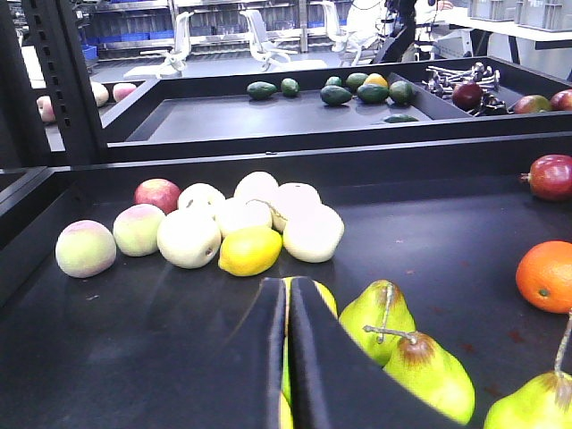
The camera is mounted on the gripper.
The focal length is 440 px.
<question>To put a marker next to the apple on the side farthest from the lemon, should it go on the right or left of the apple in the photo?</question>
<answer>Left.</answer>
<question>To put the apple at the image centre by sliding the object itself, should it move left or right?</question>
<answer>Right.</answer>
